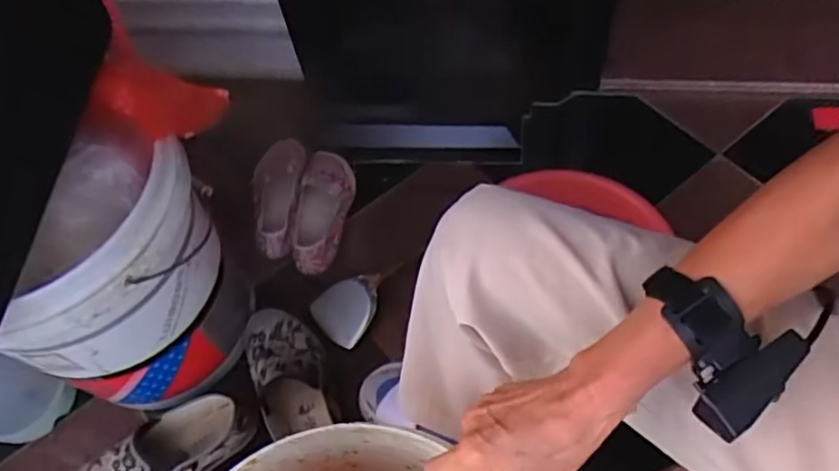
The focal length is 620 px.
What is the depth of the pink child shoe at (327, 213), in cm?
95.1
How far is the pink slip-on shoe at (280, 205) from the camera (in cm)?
95.4
